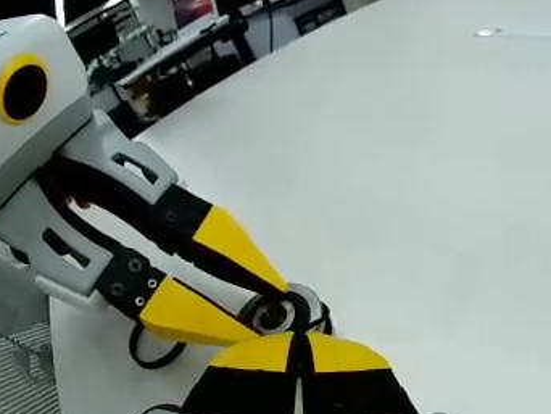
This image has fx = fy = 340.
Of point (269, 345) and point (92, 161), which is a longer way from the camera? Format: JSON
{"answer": "point (92, 161)"}
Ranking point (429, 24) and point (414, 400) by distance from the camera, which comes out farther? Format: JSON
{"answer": "point (429, 24)"}
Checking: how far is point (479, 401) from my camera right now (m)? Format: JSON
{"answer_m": 0.092}
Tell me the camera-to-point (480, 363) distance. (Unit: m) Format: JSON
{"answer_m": 0.103}
